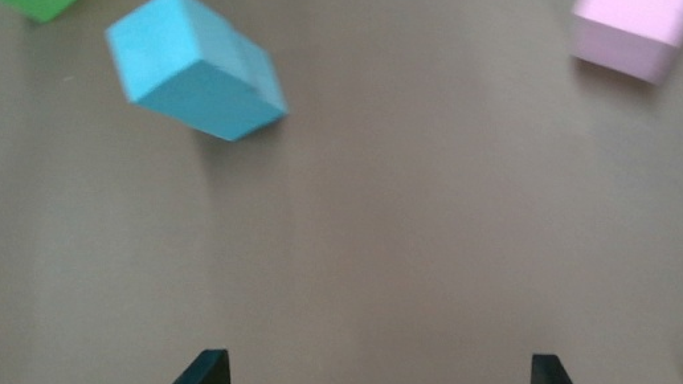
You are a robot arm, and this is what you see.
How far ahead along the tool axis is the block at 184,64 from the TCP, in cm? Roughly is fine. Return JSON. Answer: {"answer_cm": 19}
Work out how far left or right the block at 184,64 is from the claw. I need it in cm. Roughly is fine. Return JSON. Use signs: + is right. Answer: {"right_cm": -14}
